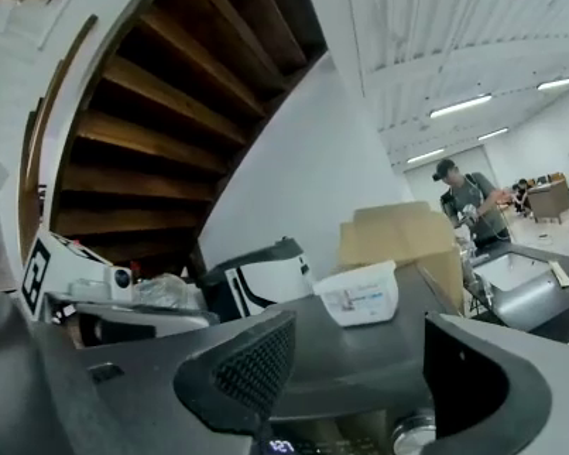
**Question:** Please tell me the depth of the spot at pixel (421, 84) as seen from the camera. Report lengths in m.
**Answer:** 2.163 m

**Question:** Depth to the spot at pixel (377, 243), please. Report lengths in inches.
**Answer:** 36.4 in

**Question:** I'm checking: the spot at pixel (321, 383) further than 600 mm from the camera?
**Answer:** no

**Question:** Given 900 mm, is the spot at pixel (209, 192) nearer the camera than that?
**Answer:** no

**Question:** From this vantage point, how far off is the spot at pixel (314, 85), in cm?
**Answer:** 158.6 cm

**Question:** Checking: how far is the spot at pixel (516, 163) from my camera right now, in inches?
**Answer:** 106.7 in

